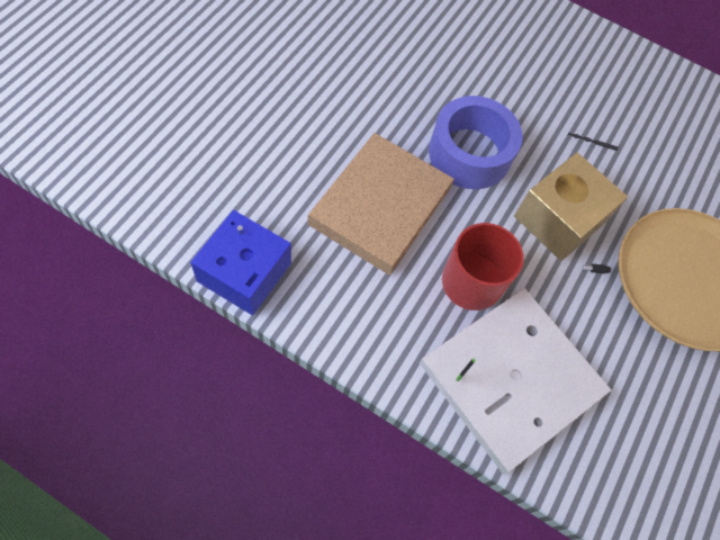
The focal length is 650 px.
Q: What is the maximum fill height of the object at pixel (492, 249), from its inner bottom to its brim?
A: 6.7 cm
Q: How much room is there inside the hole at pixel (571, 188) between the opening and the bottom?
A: 2.2 cm
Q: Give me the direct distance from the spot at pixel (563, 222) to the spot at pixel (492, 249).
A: 8.3 cm
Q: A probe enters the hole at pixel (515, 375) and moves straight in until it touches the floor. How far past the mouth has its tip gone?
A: 0.4 cm
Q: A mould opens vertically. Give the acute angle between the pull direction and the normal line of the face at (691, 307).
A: 0 degrees
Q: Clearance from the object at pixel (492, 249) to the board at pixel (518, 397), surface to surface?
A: 0.6 cm
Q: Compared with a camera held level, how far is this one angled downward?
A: 64 degrees
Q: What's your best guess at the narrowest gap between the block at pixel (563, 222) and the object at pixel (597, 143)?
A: 7.1 cm
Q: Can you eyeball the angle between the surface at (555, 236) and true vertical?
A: 0 degrees
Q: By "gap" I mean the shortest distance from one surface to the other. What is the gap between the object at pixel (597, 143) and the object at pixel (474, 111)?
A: 8.5 cm
